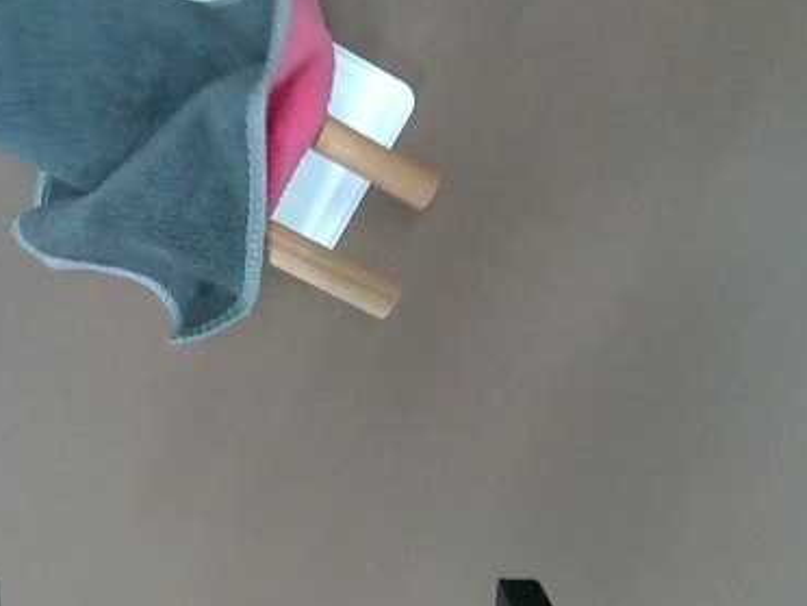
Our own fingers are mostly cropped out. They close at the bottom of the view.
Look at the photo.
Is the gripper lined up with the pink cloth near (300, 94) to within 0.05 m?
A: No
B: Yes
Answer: A
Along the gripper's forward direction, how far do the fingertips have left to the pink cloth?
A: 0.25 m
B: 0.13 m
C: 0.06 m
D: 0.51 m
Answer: B
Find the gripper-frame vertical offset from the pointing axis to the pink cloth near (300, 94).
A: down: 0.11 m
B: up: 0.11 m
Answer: B
